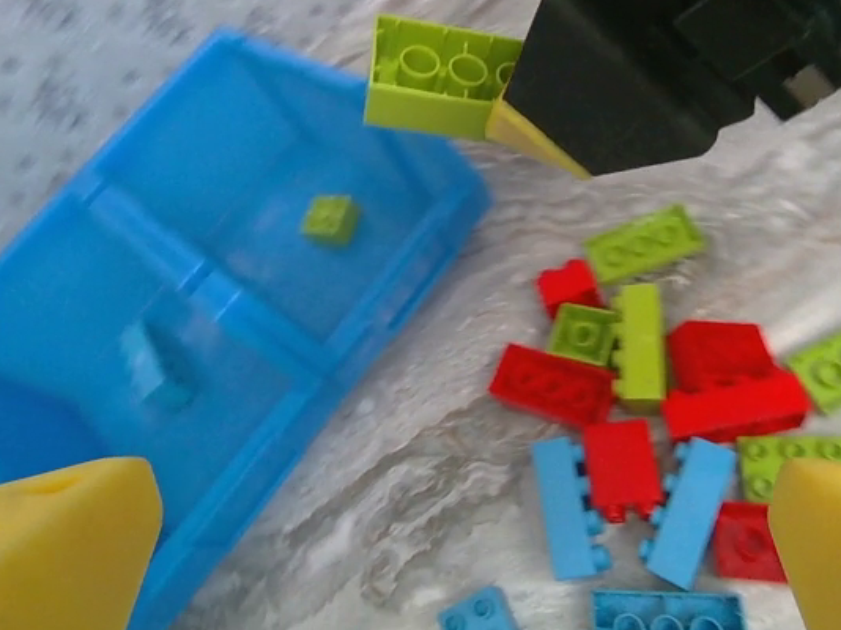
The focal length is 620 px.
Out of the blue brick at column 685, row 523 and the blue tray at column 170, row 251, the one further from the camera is the blue tray.
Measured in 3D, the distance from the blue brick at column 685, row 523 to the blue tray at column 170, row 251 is 12 in.
